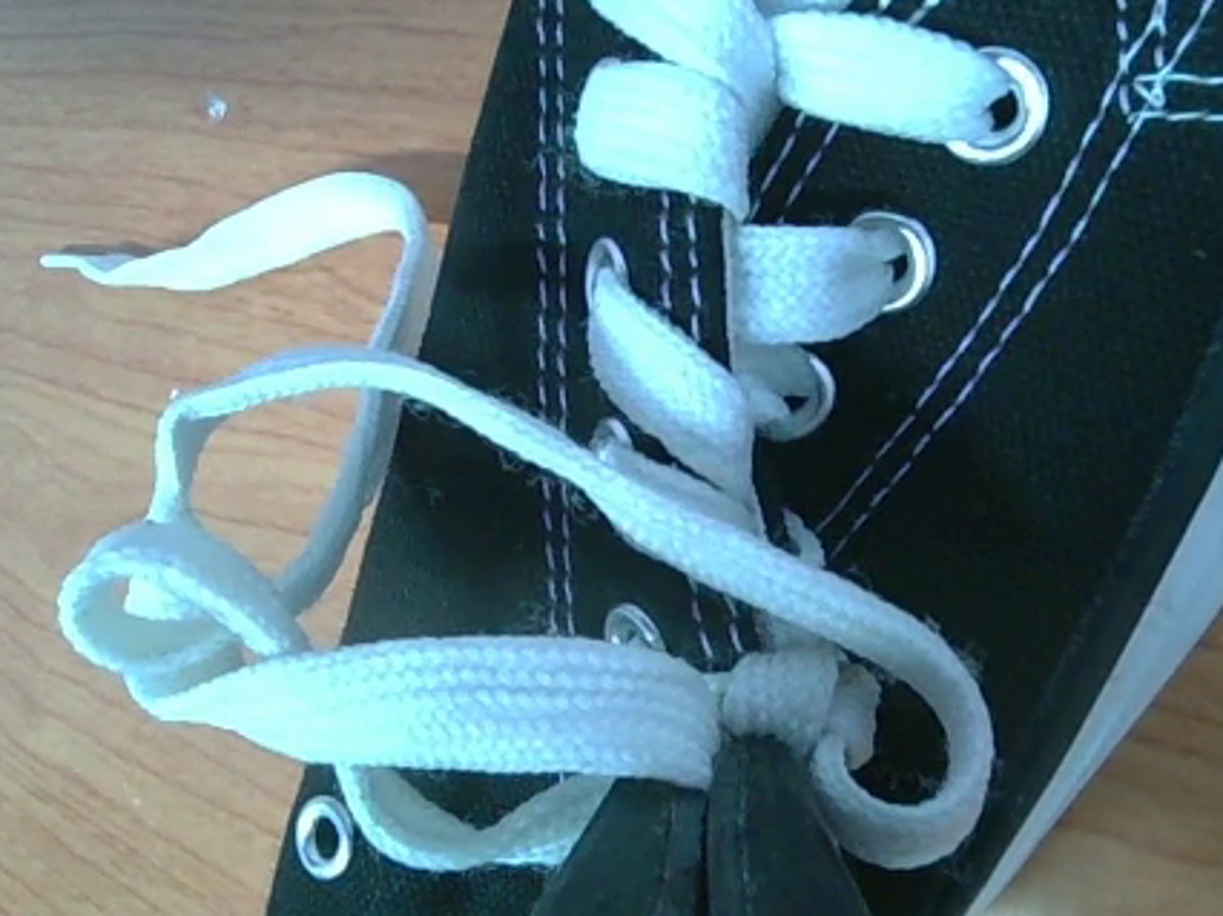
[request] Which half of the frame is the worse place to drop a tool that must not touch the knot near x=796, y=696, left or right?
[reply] right
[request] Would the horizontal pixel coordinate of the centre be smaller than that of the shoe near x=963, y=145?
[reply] yes
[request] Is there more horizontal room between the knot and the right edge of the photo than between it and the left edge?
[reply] no
